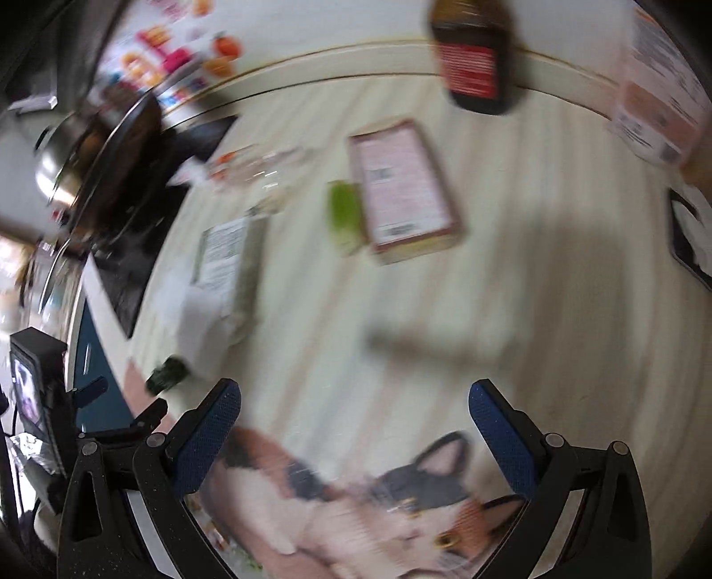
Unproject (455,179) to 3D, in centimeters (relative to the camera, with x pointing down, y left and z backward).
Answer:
(-10.1, -8.4, -20.0)

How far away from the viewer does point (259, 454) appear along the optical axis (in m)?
0.206

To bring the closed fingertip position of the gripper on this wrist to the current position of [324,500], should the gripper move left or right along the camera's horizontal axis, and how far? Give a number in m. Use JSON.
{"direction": "left", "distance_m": 0.024}

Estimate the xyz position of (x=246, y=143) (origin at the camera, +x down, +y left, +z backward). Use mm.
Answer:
(-217, 145, -311)

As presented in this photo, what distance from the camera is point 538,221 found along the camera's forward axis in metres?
0.171

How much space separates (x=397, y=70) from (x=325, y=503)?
46.6cm

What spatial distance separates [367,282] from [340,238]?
0.040m

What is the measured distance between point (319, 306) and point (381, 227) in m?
0.077

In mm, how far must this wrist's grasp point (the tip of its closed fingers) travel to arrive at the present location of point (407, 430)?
77

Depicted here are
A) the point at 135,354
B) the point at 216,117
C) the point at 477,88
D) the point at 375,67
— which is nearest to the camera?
the point at 477,88

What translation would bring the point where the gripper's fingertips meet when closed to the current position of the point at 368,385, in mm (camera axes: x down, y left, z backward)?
(22, -10, -61)

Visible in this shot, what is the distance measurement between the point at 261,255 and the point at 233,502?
0.251 m

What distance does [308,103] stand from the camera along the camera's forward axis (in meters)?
0.293

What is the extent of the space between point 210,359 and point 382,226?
0.190 meters

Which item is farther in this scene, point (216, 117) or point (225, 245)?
point (216, 117)

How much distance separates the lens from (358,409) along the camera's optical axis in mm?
189

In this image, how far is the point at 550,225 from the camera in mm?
167

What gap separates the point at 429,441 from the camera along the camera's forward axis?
0.167 metres

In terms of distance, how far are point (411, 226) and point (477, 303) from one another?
70mm

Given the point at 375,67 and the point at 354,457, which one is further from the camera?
the point at 375,67

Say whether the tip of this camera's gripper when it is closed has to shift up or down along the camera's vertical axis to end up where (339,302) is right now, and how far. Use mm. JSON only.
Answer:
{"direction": "up", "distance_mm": 37}

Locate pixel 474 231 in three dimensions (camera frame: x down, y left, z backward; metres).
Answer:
(-0.054, -0.091, -0.188)

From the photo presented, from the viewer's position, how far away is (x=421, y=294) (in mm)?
193

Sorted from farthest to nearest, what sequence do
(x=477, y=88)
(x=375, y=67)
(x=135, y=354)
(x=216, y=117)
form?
(x=216, y=117), (x=135, y=354), (x=375, y=67), (x=477, y=88)

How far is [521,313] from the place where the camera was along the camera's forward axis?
0.537 ft

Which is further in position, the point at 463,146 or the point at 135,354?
the point at 135,354

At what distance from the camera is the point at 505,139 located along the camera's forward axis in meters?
0.194
